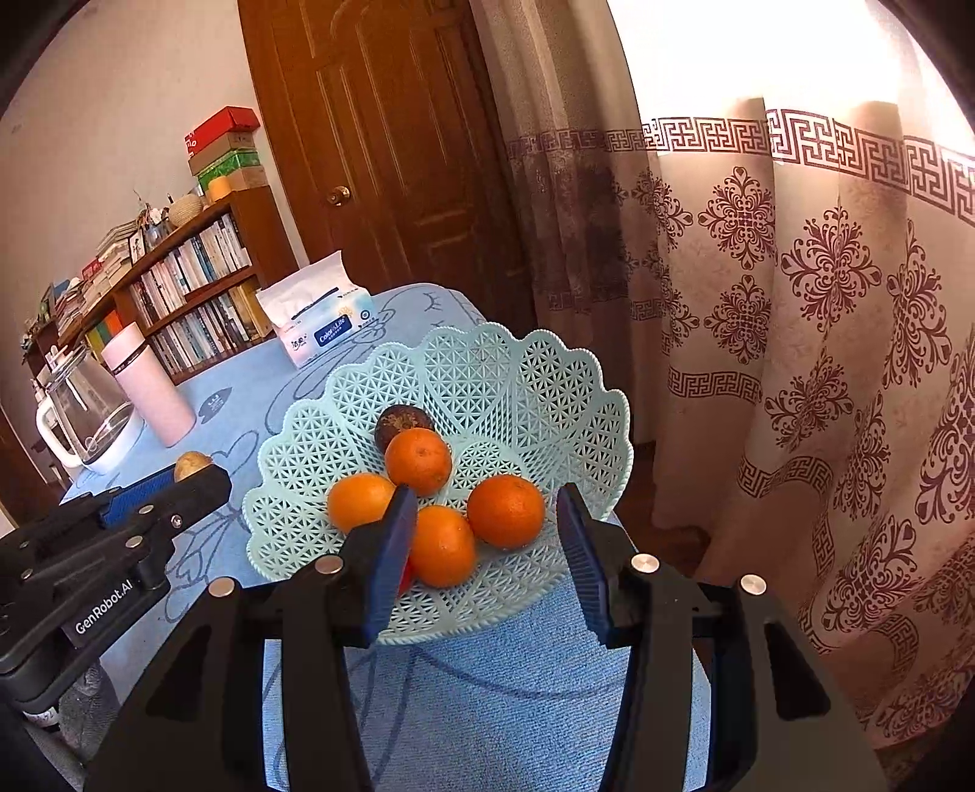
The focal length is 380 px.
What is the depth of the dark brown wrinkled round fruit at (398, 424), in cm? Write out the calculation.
Real size: about 3.7 cm
Edge pixels: (374, 436), (424, 412)
Apparent size = sqrt((424 - 374)^2 + (436 - 412)^2) = 55 px
Depth = focal length * real size / apparent size = 380 * 3.7 / 55 = 25.6 cm
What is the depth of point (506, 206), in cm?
113.0
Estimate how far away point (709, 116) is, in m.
0.31
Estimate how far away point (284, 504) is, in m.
0.20
